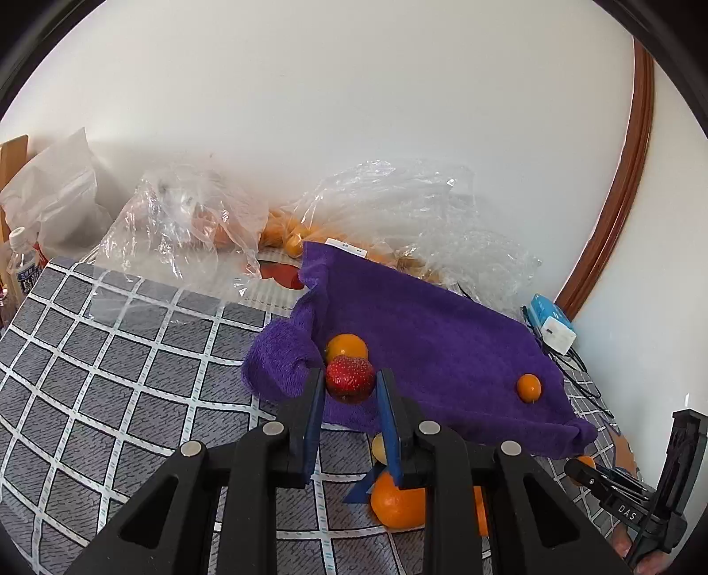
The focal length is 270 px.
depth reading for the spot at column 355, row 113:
338mm
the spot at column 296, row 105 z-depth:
322mm
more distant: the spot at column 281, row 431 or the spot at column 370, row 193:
The spot at column 370, row 193
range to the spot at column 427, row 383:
240mm
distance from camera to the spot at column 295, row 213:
349mm
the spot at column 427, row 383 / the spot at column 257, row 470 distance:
207mm
